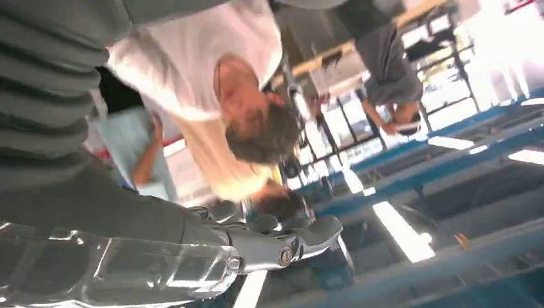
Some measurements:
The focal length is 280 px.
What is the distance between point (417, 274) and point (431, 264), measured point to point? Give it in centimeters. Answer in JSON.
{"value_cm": 12.9}

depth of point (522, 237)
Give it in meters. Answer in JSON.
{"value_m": 1.858}

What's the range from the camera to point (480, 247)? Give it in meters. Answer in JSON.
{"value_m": 1.927}

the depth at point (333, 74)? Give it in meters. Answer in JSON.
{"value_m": 2.825}

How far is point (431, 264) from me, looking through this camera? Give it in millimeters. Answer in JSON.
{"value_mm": 2014}

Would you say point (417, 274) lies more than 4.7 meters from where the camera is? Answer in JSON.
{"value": false}

